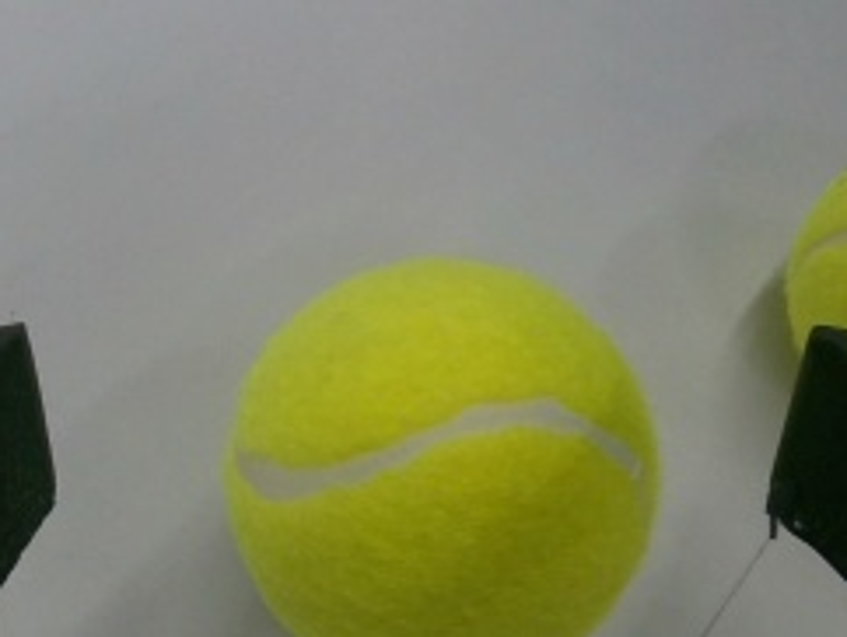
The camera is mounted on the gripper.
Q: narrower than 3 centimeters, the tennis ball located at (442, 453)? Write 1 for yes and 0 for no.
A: 0
